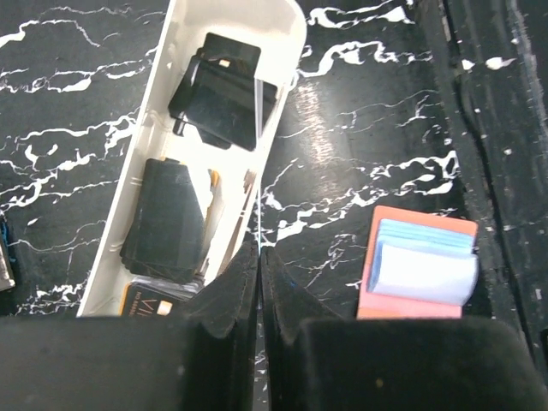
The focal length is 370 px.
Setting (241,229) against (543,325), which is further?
(543,325)

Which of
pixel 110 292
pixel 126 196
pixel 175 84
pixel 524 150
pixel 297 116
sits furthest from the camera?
pixel 524 150

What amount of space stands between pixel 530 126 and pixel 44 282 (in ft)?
1.652

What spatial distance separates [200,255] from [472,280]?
0.834 ft

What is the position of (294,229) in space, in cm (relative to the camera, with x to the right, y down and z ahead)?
(2.0, 2.4, 35.9)

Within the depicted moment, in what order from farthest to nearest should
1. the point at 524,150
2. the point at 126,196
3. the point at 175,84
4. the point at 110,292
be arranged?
the point at 524,150 > the point at 175,84 > the point at 110,292 > the point at 126,196

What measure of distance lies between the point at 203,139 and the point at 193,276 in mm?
127

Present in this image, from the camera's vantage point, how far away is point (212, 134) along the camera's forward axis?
1.137ft

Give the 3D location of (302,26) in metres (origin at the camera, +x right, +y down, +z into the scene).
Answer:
(0.021, -0.133, 0.275)

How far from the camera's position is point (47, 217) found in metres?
0.336

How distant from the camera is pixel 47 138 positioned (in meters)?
0.336

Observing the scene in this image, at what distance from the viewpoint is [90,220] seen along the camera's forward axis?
1.116 feet

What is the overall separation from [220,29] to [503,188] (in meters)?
0.325

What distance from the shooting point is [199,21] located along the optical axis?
13.27 inches

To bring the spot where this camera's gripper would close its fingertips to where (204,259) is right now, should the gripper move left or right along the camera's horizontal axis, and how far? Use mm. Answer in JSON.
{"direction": "left", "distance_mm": 53}

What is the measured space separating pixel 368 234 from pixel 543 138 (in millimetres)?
209

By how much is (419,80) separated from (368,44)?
62 millimetres

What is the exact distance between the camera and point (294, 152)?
36.0 centimetres

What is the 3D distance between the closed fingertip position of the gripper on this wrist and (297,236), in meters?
0.213

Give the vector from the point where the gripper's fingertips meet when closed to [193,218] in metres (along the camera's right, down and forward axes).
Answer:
(-0.061, -0.008, 0.161)

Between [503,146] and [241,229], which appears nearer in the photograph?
[241,229]

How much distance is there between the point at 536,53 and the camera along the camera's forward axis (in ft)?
1.254

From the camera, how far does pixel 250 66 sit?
0.351 m

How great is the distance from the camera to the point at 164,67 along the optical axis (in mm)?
288

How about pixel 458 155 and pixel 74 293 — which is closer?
pixel 74 293

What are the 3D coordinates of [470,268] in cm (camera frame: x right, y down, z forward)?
(18.6, 6.0, 35.4)

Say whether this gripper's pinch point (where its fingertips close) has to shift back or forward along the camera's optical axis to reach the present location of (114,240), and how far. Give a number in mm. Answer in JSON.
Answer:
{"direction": "forward", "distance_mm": 134}
